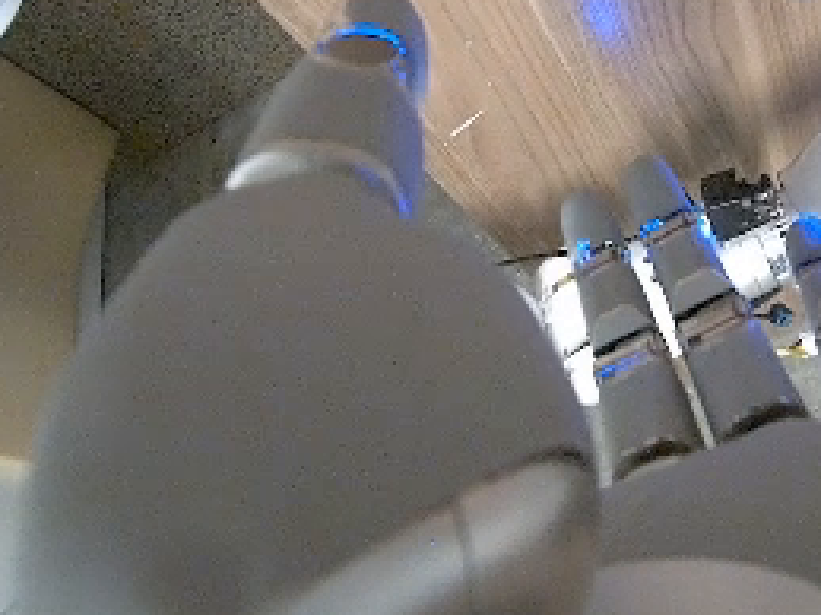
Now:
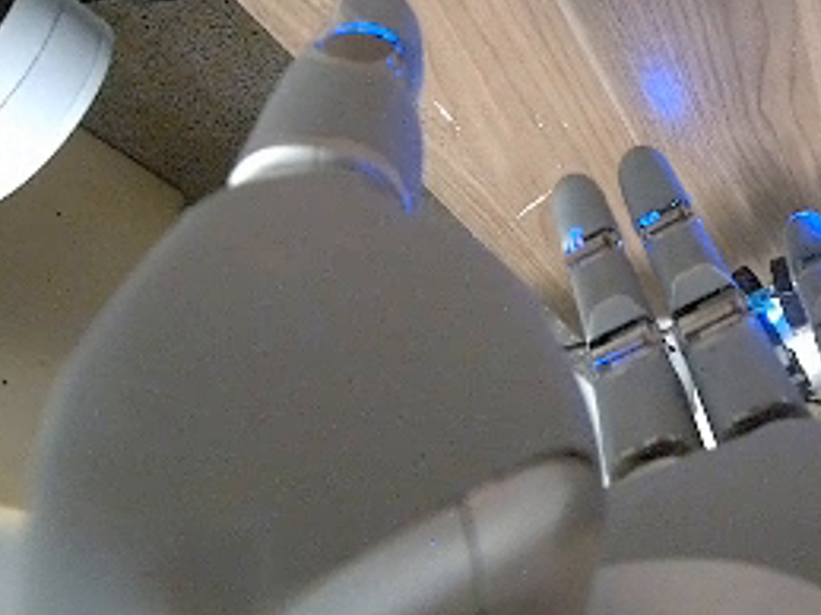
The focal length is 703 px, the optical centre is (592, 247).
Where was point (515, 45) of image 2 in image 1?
out of view
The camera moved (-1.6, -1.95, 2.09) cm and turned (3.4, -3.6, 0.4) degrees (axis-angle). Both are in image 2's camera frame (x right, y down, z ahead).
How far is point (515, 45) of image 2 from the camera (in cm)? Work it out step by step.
Same point in image 1: out of view, so can't triangulate
Depth ≈ 33.0 cm
